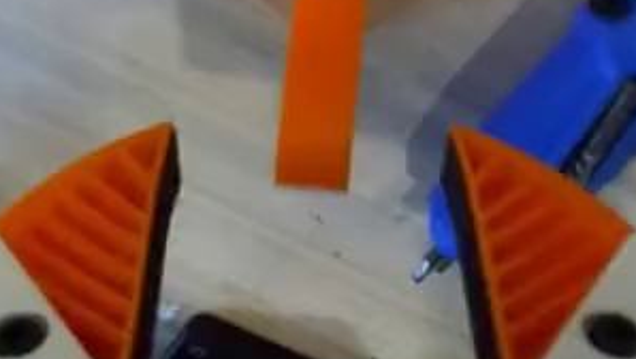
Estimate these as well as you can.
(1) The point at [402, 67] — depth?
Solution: About 29.0 cm
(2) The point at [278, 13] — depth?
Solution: About 27.9 cm
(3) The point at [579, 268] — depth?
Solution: About 13.2 cm
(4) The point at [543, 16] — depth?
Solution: About 27.6 cm
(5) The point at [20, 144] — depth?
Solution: About 31.7 cm
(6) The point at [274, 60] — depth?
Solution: About 29.0 cm
